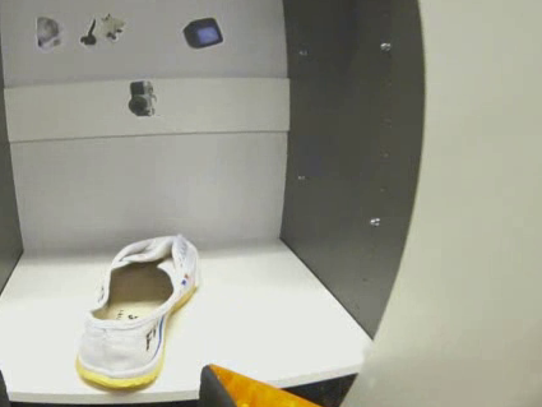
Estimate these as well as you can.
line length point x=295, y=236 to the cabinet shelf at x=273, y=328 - 178 mm
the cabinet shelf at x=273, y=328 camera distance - 372 mm
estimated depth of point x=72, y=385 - 257 mm
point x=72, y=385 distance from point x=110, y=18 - 452 mm
